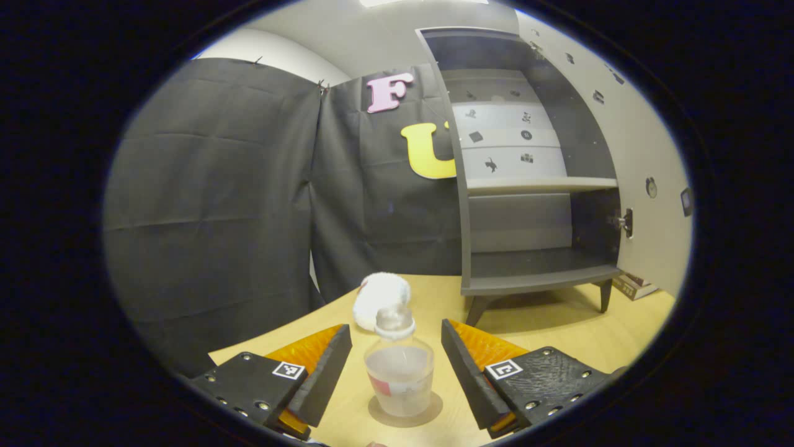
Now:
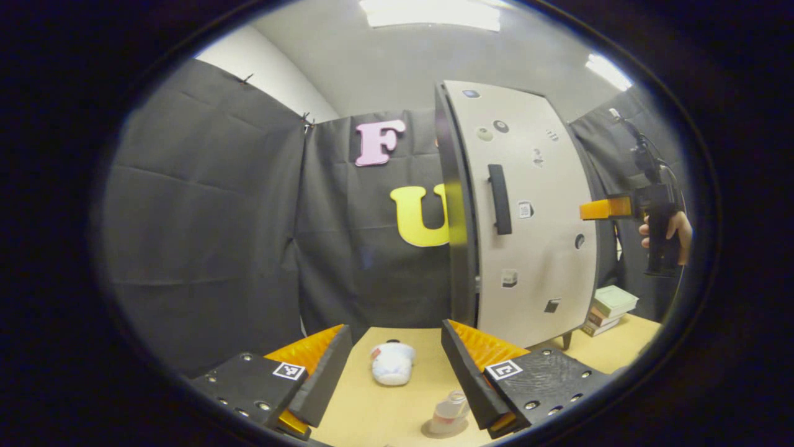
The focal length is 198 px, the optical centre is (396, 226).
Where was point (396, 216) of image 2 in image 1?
[407, 151]
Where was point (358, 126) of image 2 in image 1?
[369, 82]
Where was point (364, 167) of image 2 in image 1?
[375, 113]
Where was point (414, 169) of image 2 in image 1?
[424, 110]
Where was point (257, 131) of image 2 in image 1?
[273, 95]
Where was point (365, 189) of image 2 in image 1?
[377, 131]
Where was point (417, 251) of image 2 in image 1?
[429, 183]
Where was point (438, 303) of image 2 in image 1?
[451, 245]
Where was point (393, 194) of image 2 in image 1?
[404, 131]
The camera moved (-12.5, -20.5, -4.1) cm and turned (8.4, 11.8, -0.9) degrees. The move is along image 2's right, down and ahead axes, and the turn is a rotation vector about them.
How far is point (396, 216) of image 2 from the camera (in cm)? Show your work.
In image 1: (407, 151)
Lens distortion: too large to triangulate
Depth ≈ 92.9 cm
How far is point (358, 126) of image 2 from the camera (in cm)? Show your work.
In image 1: (369, 82)
Lens distortion: too large to triangulate
Depth ≈ 107.6 cm
